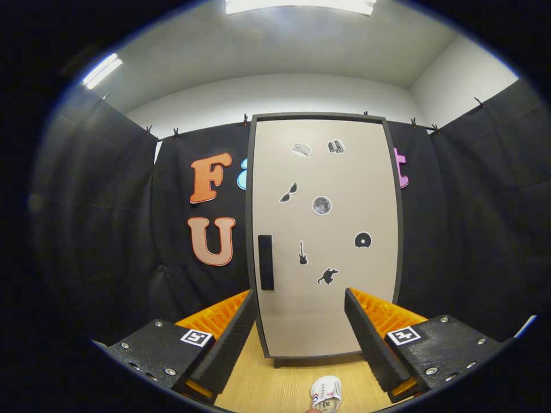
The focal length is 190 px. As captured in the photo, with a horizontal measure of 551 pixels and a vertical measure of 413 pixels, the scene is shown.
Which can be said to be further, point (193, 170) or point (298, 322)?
point (193, 170)

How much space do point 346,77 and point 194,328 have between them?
2.07 metres

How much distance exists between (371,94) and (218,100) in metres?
1.35

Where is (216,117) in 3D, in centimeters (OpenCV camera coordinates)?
(-49.8, -80.9, 129.2)

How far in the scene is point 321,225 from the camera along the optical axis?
440 millimetres

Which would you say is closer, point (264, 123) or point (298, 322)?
point (298, 322)

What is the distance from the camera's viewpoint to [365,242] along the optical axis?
1.363 ft

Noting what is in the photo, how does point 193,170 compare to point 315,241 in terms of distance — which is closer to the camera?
point 315,241

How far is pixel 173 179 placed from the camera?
3.504ft

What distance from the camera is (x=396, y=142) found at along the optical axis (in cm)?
97.3

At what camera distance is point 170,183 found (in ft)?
3.47

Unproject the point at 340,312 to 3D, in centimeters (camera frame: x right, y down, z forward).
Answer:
(16.1, 32.3, 40.2)

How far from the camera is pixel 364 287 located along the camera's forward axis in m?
0.40

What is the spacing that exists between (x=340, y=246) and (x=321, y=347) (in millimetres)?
380

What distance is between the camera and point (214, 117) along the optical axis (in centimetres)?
129.3

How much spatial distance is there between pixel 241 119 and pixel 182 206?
82.1 cm

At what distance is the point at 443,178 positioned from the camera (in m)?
0.81

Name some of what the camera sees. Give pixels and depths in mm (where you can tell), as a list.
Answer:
- wooden floor [275, 384]
- dark handle [266, 262]: 430 mm
- white shoe [326, 393]
- shoe cabinet [324, 240]: 434 mm
